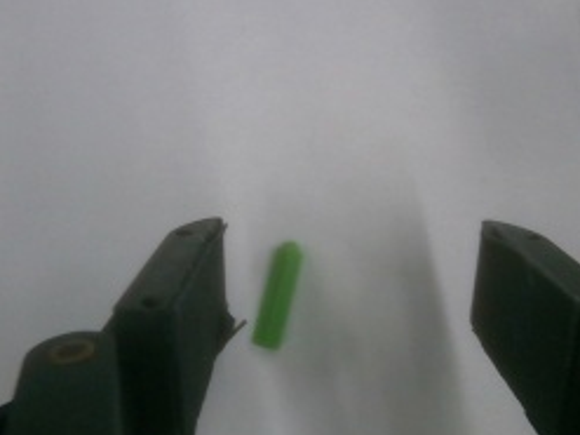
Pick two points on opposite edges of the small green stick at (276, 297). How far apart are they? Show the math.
Physical size: about 2.6 cm
Edges: (265, 345), (291, 240)
Apparent size = sqrt((291 - 265)^2 + (345 - 240)^2) = 108 px
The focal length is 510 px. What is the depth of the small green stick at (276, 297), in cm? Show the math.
Depth = focal length * physical size / apparent size = 510 * 2.6 / 108 = 12.3 cm
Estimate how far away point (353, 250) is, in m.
0.126
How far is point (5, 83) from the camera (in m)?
0.128
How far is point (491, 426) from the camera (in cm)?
12.2
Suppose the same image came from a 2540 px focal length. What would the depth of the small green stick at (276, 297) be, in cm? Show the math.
Depth = focal length * physical size / apparent size = 2540 * 2.6 / 108 = 61.1 cm
